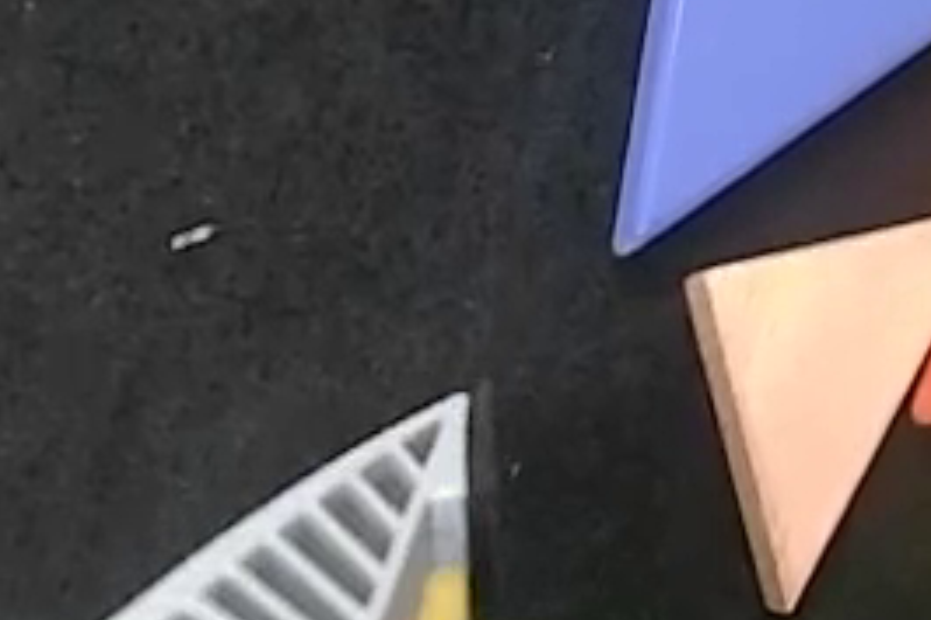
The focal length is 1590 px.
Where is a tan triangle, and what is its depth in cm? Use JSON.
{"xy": [834, 366], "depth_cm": 16.5}
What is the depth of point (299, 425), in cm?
15.6
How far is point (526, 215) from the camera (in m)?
0.16
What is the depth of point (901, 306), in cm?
16.7
